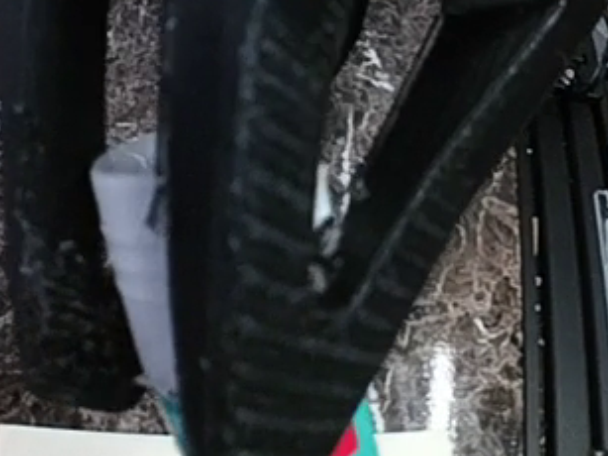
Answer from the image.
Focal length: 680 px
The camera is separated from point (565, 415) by 0.346m.
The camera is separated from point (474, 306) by 0.380m.
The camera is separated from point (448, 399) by 0.345m.
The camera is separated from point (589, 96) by 0.497m.
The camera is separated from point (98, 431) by 0.306m.
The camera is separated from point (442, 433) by 0.332m.
